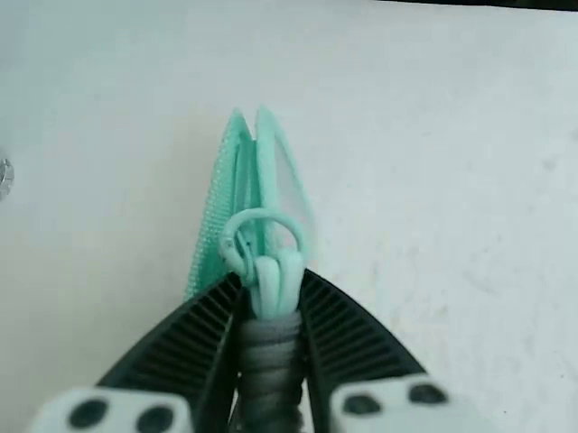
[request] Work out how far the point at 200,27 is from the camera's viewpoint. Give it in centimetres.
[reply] Estimated at 46 centimetres.
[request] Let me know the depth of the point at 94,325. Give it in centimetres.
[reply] The depth is 36 centimetres.
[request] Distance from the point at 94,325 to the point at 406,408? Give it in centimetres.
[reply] It comes to 35 centimetres.
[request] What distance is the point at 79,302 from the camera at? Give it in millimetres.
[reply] Maybe 367 millimetres.
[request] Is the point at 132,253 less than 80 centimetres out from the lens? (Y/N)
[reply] Y.
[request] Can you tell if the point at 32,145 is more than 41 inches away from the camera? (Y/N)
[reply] N.
